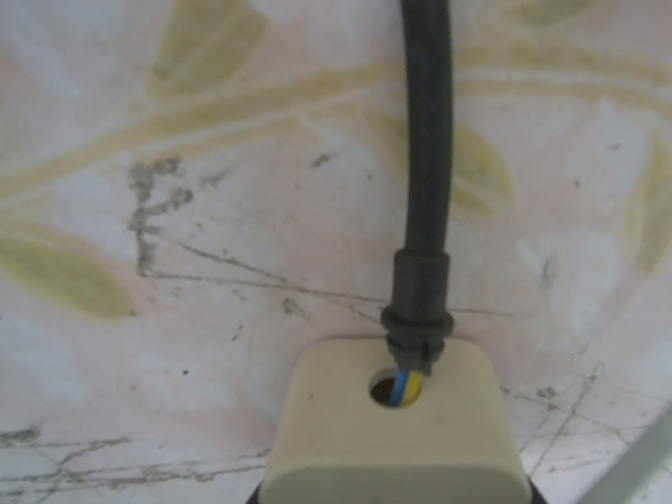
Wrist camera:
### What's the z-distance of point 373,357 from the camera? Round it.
7 cm

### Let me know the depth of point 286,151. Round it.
6 cm

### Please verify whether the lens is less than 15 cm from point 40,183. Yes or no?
Yes

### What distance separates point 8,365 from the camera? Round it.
9 cm

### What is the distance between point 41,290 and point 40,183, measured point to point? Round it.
2 cm

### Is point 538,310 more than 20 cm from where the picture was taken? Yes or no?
No

